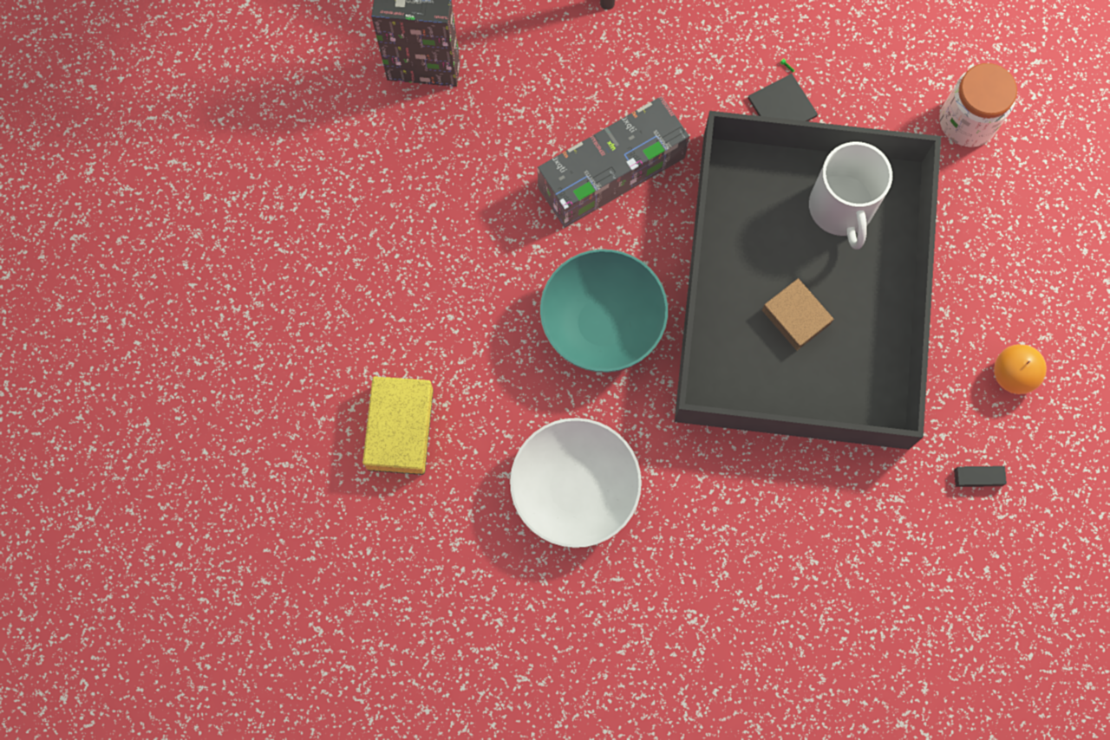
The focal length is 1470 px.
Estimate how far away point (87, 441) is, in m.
1.871
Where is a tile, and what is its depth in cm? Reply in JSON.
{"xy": [783, 100], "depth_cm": 198.0}
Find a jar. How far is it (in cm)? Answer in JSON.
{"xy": [978, 105], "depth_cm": 187.7}
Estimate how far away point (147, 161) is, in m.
1.968
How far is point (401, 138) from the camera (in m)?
1.976
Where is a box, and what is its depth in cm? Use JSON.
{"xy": [612, 161], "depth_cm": 188.9}
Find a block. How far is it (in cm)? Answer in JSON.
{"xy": [980, 476], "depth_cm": 184.1}
